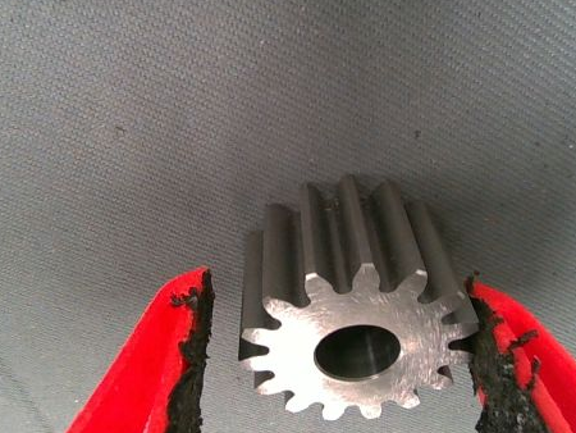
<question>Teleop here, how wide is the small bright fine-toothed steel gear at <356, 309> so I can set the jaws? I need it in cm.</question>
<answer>4.0 cm.</answer>
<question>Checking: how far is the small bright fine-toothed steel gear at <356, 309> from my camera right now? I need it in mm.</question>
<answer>79 mm.</answer>
